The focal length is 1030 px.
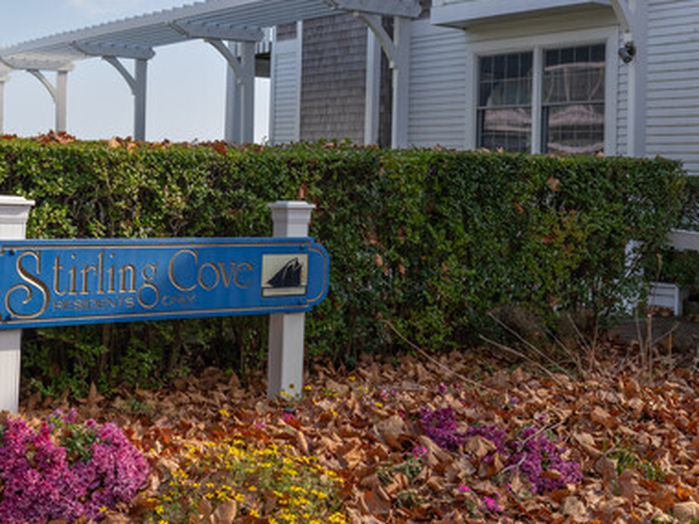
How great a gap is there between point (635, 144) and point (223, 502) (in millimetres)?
8662

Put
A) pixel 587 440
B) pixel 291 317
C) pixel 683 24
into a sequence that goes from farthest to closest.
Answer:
1. pixel 683 24
2. pixel 291 317
3. pixel 587 440

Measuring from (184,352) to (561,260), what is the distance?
10.8 ft

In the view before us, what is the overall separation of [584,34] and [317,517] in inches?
420

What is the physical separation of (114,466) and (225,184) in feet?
8.96

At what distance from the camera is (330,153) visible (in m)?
6.89

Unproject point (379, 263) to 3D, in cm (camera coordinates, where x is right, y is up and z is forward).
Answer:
(21, -1, 711)

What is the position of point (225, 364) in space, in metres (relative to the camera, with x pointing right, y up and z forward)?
(-0.83, -0.69, 6.84)

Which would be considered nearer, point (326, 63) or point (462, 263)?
point (462, 263)

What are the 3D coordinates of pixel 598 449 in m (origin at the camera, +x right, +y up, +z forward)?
(1.22, -0.92, 5.13)

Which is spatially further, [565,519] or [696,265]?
[696,265]

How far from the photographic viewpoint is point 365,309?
719cm

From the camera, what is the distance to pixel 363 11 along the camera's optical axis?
14231 mm

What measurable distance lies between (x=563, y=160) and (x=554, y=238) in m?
0.63

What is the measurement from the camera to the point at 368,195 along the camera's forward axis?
7029 millimetres

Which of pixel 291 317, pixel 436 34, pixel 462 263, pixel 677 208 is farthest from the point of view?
pixel 436 34

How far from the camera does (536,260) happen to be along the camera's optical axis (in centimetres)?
813

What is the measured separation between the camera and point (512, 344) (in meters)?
8.03

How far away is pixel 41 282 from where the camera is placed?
5.22 meters

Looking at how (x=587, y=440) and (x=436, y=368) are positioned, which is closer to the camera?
(x=587, y=440)

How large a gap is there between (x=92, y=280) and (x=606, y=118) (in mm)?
9065

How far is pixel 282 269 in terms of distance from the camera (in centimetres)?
624

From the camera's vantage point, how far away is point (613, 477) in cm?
479
